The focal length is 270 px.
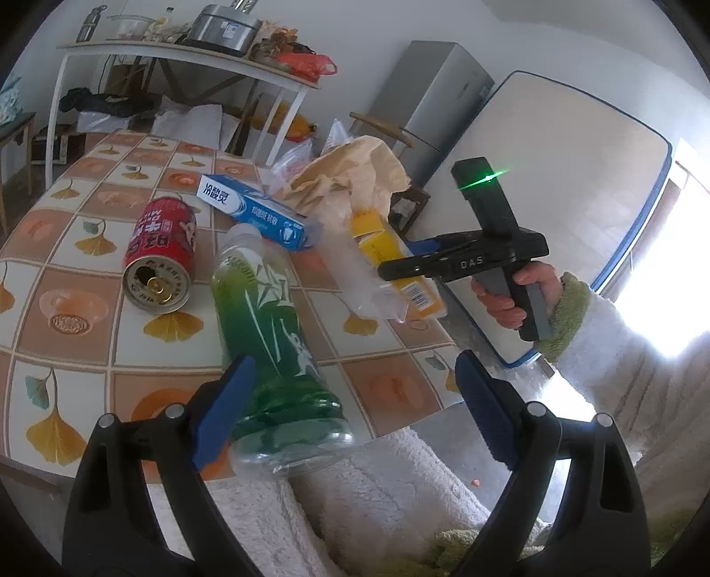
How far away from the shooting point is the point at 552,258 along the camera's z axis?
4.180 ft

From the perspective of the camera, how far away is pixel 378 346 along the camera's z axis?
0.953 ft

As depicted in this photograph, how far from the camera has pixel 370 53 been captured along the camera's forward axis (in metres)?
1.780

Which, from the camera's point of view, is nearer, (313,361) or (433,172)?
(313,361)

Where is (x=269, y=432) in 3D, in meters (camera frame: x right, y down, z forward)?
(-0.040, 0.068, 0.106)

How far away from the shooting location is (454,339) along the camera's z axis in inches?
53.73

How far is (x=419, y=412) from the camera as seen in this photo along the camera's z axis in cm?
24.1

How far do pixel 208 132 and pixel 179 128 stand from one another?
0.189m

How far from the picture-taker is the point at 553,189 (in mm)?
1275

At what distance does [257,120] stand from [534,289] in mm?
2101

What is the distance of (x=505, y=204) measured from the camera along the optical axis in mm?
222

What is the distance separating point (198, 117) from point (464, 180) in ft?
4.968

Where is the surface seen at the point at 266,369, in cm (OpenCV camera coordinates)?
(-4.7, 4.5, 13.1)

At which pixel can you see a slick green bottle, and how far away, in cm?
(271, 337), 14.8 cm

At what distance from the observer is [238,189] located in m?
0.326

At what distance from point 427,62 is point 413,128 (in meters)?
0.643

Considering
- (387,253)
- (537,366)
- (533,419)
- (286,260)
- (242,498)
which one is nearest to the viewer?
(533,419)

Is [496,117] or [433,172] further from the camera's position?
[433,172]
